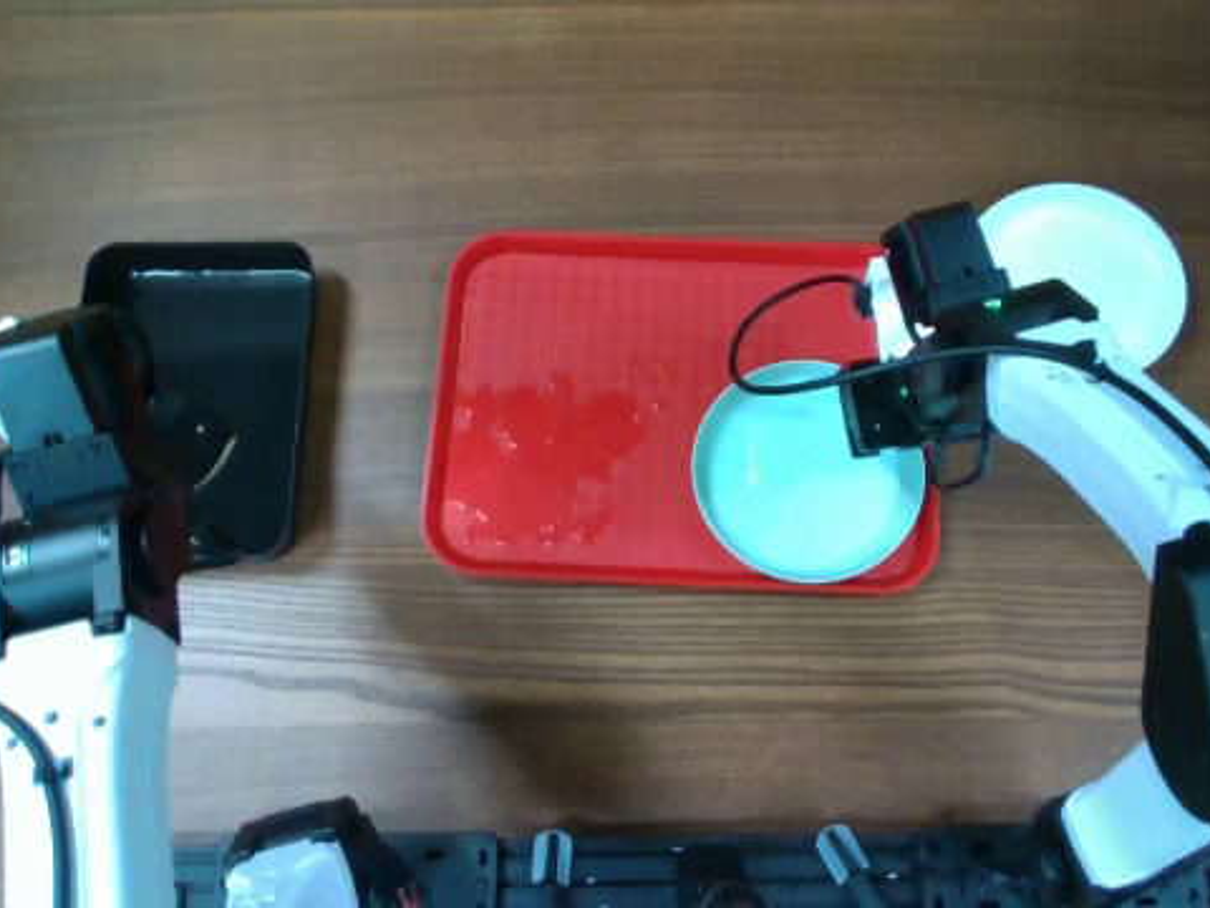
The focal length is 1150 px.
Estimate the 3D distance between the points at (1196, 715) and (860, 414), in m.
0.373
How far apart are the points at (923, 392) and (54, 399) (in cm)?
49.5
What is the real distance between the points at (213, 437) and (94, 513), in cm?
17.6
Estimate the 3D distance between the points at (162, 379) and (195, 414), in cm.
2.6
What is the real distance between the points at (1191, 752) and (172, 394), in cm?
54.2
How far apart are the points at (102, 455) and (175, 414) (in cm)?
12.9
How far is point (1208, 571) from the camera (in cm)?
44.4
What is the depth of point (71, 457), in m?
0.519
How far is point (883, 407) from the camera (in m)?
0.804
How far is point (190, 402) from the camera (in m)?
0.647
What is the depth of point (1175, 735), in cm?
48.3
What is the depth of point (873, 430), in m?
0.801
